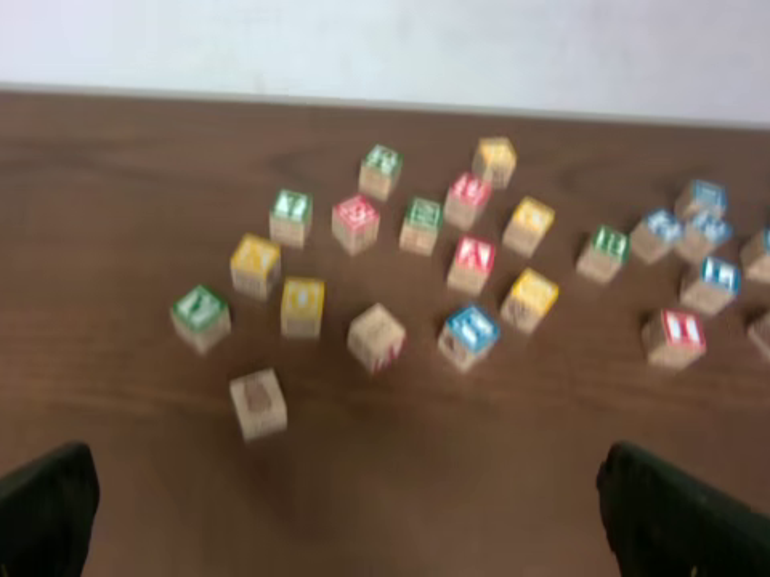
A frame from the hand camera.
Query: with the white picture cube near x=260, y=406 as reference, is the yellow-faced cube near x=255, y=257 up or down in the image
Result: up
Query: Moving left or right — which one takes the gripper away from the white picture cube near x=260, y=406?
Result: right
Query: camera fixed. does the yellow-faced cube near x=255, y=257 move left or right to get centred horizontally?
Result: right
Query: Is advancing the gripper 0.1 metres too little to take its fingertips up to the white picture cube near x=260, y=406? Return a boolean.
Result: true
